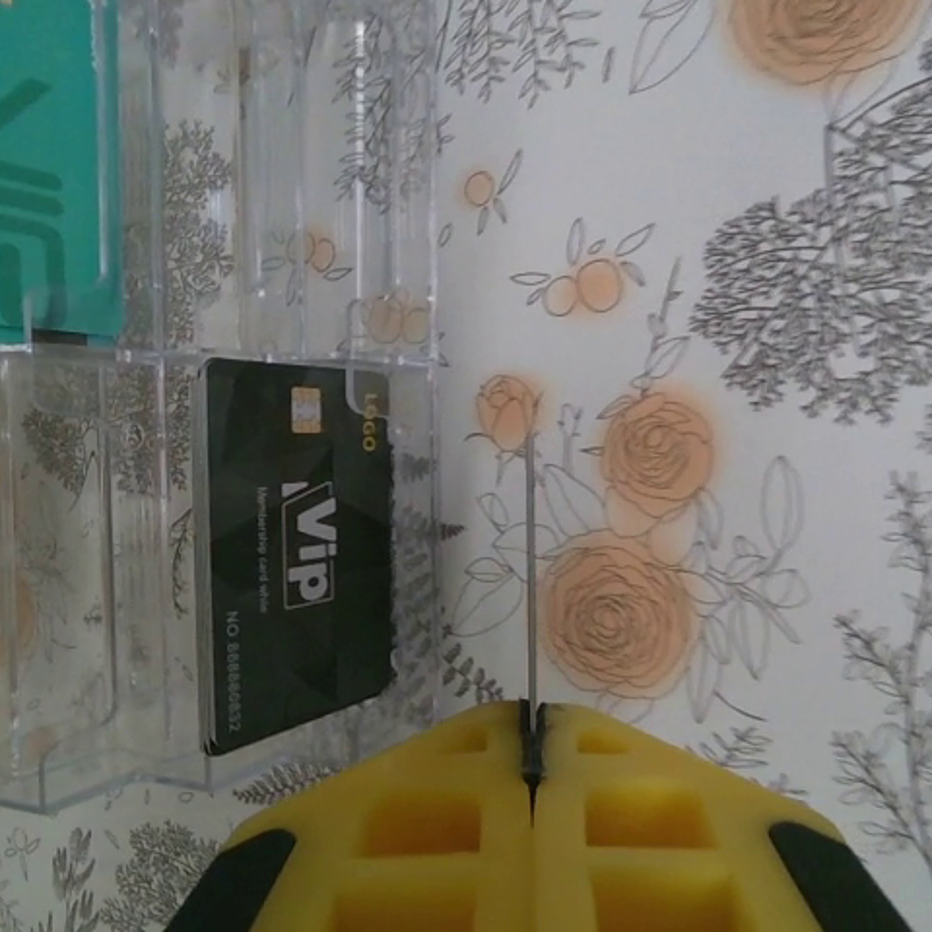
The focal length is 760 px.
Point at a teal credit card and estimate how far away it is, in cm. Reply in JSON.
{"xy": [2, 92], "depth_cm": 16.1}
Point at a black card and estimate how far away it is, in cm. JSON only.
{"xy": [298, 465], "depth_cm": 18.0}
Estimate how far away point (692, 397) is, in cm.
17.5
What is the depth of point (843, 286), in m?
0.16
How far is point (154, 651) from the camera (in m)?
0.25
